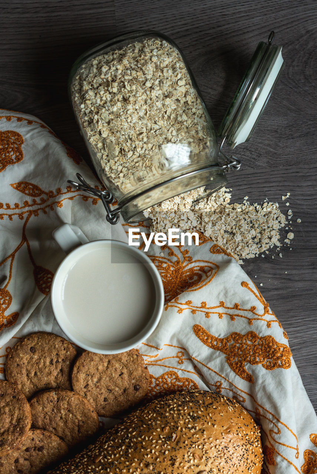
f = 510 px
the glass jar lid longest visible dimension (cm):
10.9
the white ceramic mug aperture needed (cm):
9.6
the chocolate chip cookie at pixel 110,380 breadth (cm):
7.2
